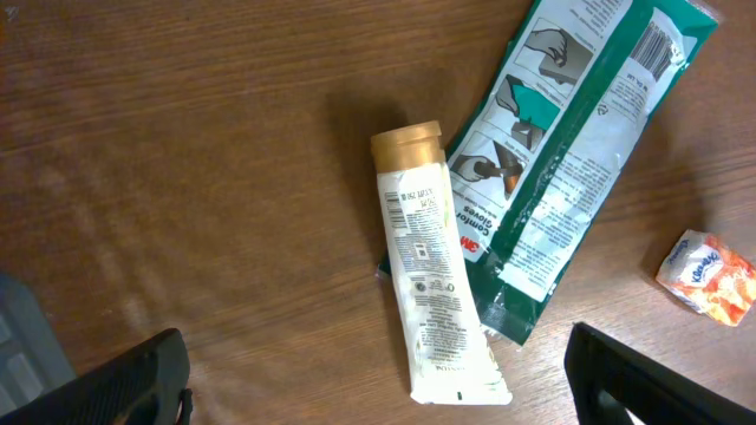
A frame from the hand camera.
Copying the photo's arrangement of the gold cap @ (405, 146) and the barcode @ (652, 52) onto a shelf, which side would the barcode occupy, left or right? Right
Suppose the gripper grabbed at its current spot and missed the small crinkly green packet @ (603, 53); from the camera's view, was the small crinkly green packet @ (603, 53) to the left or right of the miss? Right
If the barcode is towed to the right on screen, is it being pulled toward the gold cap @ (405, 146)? No
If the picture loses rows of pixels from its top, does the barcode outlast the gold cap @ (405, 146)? No
